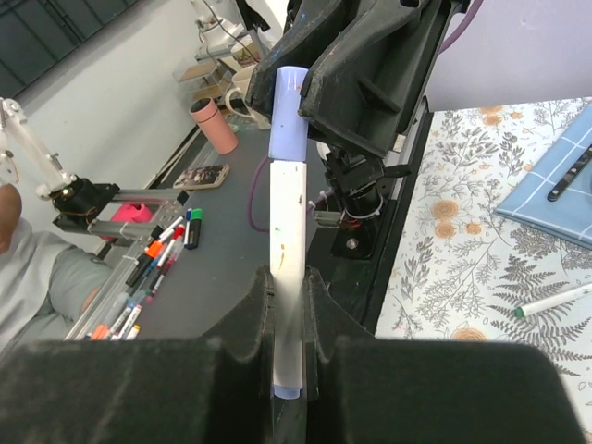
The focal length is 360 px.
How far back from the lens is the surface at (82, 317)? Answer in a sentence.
By my estimate, the surface at (82, 317) is 732 mm from the camera.
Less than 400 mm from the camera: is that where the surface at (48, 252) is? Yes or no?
no
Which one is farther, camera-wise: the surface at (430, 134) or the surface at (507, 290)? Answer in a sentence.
Between the surface at (430, 134) and the surface at (507, 290), the one lying at greater depth is the surface at (430, 134).
